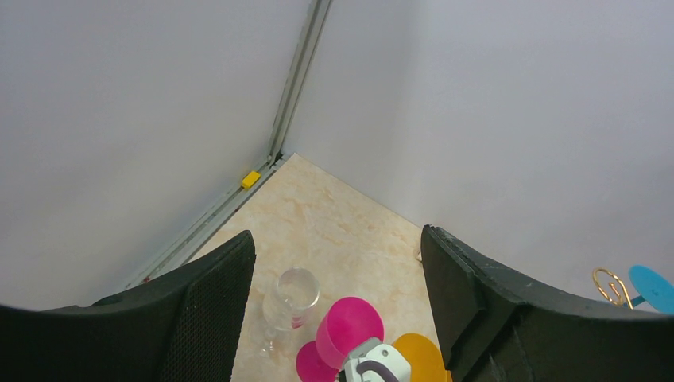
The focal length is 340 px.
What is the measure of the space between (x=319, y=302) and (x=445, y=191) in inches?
14.87

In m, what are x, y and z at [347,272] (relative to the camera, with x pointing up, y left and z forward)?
(-0.166, -0.011, 0.704)

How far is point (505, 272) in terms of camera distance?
0.094 meters

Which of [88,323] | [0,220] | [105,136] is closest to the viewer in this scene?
[88,323]

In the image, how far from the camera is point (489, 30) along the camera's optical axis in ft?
1.886

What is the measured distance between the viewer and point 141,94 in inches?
14.46

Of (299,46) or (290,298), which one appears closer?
(290,298)

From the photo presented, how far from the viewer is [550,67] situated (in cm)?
57.4

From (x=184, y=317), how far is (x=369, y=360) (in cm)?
25.5

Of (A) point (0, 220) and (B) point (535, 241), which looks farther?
(B) point (535, 241)

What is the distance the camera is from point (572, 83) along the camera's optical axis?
1.890 feet

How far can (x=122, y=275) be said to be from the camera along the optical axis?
1.795ft

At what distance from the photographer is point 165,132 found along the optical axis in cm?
44.5

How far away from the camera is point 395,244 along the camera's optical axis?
80.2 cm

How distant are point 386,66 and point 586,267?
62.9cm

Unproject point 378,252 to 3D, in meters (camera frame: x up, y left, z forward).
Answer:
(-0.137, -0.081, 0.769)

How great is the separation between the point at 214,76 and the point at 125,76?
0.155 m

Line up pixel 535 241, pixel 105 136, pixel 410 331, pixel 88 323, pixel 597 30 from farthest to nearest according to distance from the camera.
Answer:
pixel 535 241 > pixel 410 331 > pixel 597 30 > pixel 105 136 > pixel 88 323

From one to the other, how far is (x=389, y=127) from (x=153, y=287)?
0.697 meters

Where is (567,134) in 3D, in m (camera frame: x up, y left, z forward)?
(0.105, -0.413, 0.624)

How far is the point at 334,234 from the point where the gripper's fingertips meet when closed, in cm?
61.3

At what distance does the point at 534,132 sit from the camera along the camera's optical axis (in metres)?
0.645

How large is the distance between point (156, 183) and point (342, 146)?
1.428 ft

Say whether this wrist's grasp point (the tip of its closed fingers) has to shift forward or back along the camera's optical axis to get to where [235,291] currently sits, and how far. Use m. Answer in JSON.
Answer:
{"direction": "back", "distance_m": 0.030}

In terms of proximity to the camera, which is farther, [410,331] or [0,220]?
[410,331]

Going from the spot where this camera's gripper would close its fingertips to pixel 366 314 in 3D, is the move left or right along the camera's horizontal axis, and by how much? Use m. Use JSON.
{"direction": "right", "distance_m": 0.033}

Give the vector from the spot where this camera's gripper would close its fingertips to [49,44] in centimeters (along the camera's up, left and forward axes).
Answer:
(12.8, 21.8, 10.3)
